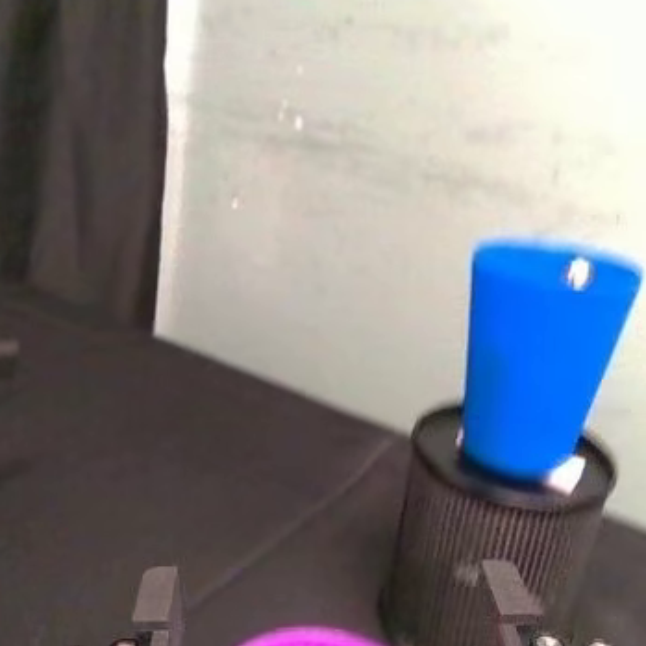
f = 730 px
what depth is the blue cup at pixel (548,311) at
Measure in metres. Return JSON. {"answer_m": 0.251}
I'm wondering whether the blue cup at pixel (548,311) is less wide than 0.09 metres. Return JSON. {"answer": true}
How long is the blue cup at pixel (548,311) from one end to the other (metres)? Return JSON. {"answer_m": 0.096}
